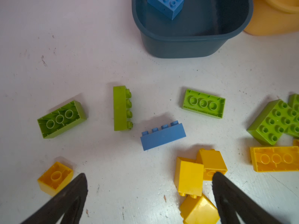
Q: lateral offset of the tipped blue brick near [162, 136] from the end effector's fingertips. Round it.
1 inch right
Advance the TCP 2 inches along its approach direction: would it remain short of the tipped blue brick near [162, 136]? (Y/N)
Y
